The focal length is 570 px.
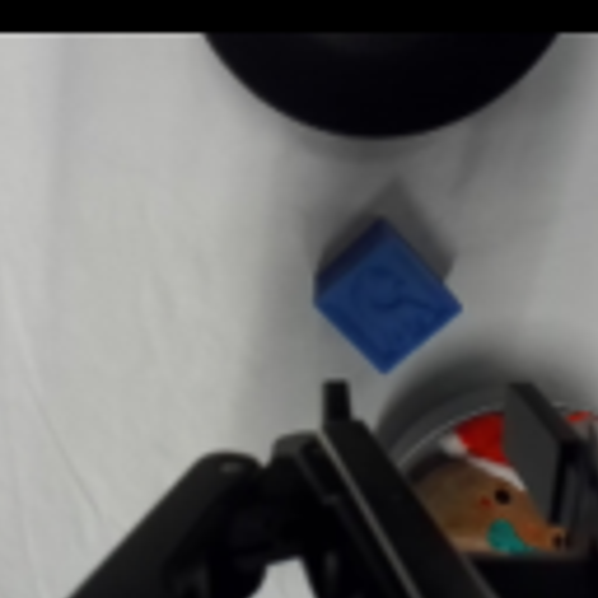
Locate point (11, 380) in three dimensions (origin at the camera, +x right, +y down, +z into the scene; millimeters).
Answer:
(-181, 52, 361)

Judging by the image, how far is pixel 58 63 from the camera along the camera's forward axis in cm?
31.3

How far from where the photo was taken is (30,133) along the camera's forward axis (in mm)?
322

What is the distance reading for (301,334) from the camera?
1.132 ft

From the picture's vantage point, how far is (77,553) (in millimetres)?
393

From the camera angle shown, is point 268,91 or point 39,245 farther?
point 39,245

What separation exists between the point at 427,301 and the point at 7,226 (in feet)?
0.796

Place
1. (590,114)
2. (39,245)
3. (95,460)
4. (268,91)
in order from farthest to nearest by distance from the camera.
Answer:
(95,460) > (39,245) > (590,114) > (268,91)

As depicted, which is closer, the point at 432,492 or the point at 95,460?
the point at 432,492

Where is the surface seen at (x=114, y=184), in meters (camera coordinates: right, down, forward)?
(-0.104, -0.064, 0.327)

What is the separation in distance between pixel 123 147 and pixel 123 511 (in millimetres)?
239

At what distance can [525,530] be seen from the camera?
30.6 cm

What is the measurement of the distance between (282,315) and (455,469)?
0.458ft

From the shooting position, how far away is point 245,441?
1.198ft

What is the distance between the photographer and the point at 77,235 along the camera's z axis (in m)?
0.336

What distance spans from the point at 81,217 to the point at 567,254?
0.283 meters

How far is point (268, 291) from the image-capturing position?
0.339 m

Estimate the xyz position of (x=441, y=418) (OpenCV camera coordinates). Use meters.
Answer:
(0.082, 0.069, 0.318)

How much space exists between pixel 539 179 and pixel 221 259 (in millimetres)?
187

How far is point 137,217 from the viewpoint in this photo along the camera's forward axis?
33.1 cm

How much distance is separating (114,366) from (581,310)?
0.947 feet

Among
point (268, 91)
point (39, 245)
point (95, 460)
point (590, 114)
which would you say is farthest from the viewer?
point (95, 460)
